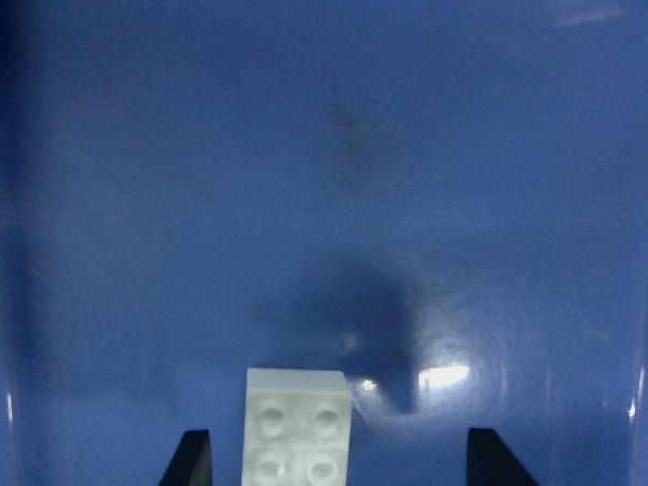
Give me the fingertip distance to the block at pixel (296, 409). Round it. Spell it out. Two centimetres
